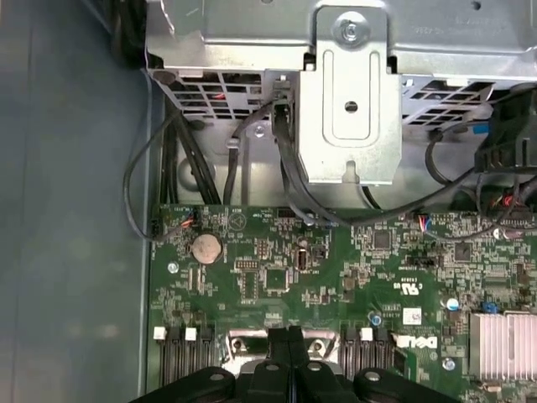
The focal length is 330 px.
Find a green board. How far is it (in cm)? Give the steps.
Position in the image: (282, 272)
Edge pixels: (150, 274), (474, 313)
Size in pixels = sqrt((474 - 150)^2 + (313 - 274)^2) = 326 px
True size ≈ 22.8 cm
Depth = focal length * true size / size in pixels = 330 * 22.8 / 326 = 23.1 cm
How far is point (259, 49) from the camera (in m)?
0.16
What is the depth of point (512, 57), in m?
0.16
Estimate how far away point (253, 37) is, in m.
0.16
